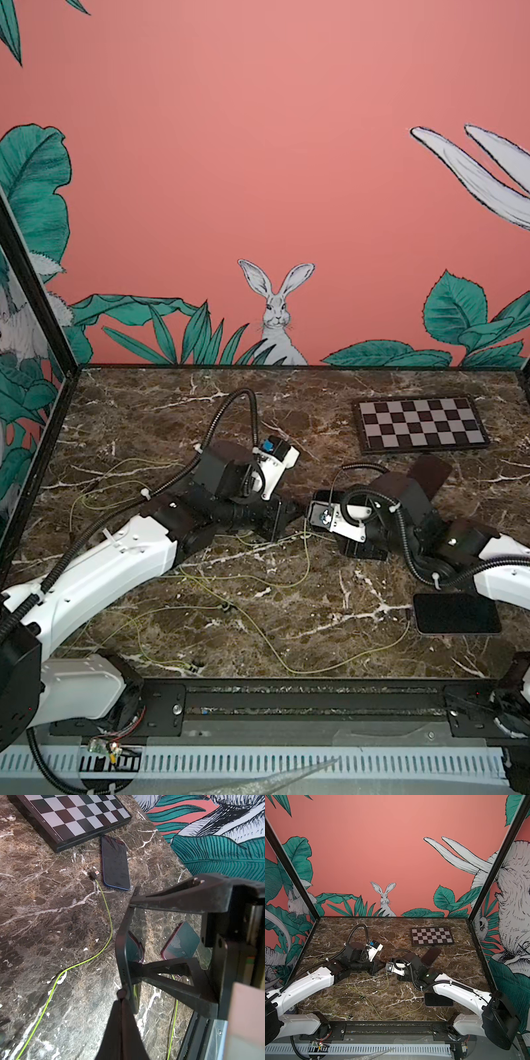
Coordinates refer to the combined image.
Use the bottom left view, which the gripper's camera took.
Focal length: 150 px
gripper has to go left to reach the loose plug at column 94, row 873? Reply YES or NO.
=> YES
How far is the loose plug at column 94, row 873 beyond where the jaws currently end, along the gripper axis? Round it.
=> 28 centimetres forward.
